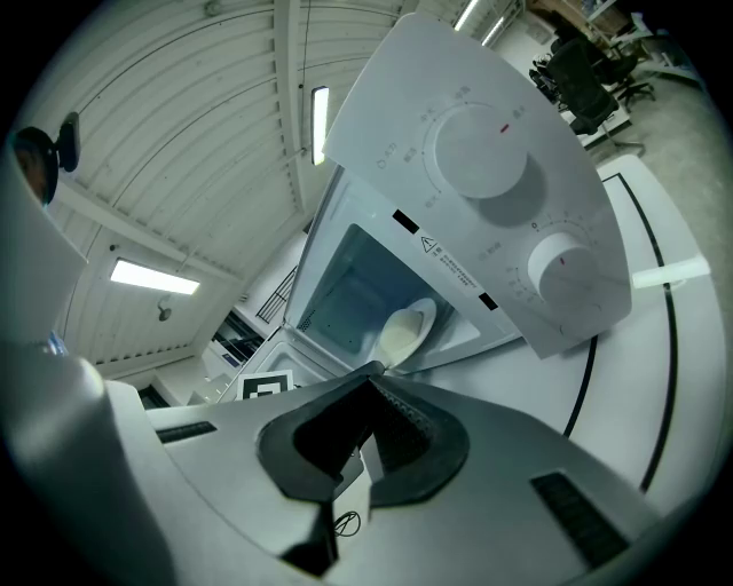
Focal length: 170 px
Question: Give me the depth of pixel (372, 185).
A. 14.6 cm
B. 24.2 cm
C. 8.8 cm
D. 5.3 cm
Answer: C

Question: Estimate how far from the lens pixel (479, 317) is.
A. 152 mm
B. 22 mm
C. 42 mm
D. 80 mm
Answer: A

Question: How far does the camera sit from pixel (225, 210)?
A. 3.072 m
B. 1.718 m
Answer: B

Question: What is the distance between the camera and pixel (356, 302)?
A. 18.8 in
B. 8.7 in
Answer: A

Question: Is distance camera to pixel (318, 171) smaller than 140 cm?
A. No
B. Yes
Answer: A

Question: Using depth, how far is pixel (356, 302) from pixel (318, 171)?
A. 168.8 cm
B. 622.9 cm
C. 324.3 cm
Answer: C

